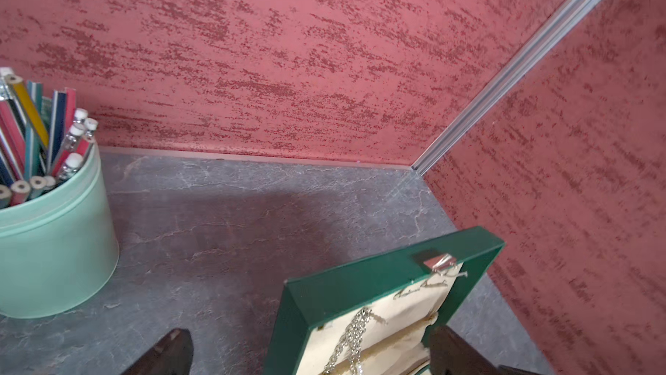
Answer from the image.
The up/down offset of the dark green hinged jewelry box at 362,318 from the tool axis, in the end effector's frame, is 8.2 centimeters down.
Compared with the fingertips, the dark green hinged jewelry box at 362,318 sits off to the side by 4.2 centimeters right.
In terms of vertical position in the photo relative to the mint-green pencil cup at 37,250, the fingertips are further down.
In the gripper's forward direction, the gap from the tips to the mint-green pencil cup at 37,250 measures 7.4 centimeters.
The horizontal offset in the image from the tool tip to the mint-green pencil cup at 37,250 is 18.6 centimeters left.
